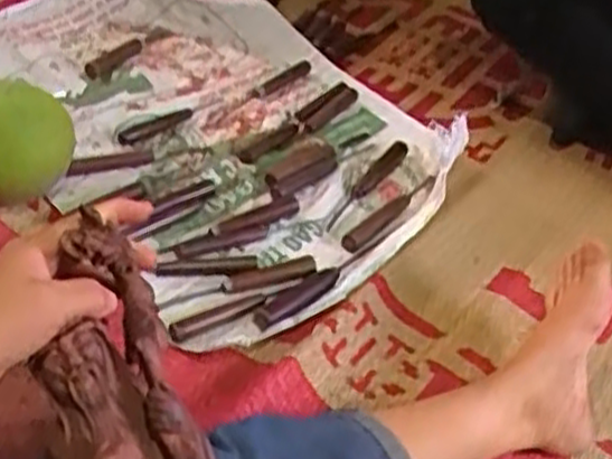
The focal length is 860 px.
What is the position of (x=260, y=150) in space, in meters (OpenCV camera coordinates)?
(-0.056, -0.096, 1.051)

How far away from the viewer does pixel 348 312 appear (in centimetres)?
86.8

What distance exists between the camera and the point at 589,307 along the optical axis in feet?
2.734

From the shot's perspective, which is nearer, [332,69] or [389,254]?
[389,254]

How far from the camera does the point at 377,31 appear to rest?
4.616 feet

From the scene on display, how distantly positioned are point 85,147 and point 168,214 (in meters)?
0.160

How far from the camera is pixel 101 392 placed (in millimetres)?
492

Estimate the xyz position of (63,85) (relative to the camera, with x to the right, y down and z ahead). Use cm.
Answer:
(-30.3, -17.9, 106.6)

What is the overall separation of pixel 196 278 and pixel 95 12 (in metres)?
0.496

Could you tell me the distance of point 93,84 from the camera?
3.611 feet

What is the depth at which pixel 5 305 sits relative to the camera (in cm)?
45.2

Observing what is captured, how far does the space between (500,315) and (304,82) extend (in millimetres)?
440

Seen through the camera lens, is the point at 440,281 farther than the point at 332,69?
No

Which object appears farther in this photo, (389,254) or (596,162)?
(596,162)

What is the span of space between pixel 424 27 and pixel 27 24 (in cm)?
57.4

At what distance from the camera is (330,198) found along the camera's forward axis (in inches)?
39.72

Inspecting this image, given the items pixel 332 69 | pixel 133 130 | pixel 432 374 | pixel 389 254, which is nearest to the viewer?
pixel 432 374

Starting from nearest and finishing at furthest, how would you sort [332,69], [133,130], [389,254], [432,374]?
[432,374]
[389,254]
[133,130]
[332,69]

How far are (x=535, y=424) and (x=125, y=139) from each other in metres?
0.564

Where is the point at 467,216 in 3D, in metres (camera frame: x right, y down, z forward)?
(0.192, -0.015, 1.036)

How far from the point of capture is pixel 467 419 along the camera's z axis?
0.778 metres

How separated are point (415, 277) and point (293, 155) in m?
0.224

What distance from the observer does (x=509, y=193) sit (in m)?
1.054
